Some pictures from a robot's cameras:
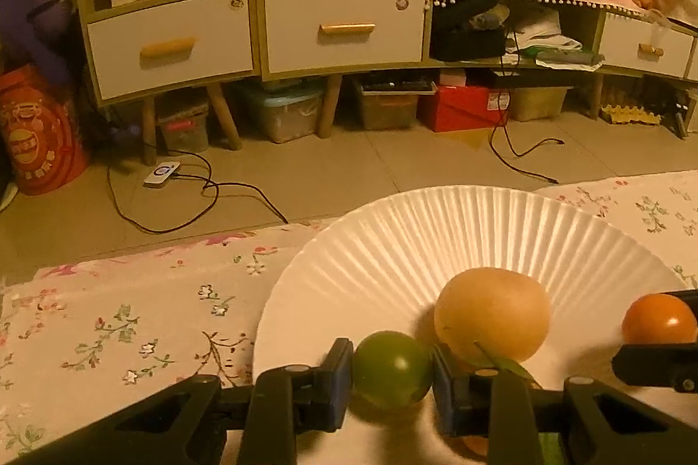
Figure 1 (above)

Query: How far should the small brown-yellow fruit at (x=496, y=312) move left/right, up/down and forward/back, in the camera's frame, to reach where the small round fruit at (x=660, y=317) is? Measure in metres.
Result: Right: 0.068 metres, down: 0.003 metres, back: 0.018 metres
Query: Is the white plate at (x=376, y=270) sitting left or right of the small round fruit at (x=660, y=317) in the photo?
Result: Left
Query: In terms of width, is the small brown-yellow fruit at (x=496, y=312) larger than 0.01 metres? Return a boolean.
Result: True
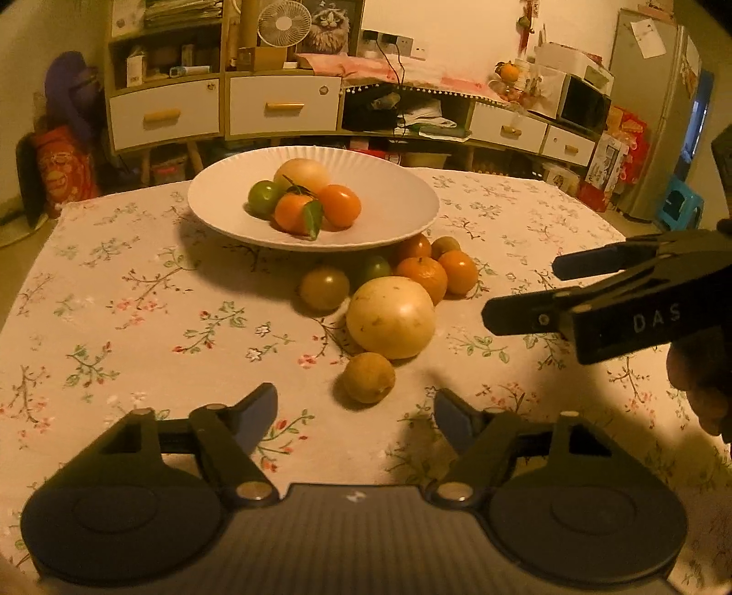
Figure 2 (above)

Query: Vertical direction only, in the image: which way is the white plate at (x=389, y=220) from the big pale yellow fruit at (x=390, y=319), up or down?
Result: Up
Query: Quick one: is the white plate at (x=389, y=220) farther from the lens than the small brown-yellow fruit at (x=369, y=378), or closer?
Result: Farther
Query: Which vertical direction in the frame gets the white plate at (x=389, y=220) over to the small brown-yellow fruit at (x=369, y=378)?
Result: Down
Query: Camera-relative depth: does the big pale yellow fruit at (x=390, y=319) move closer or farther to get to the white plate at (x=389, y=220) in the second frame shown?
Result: Farther
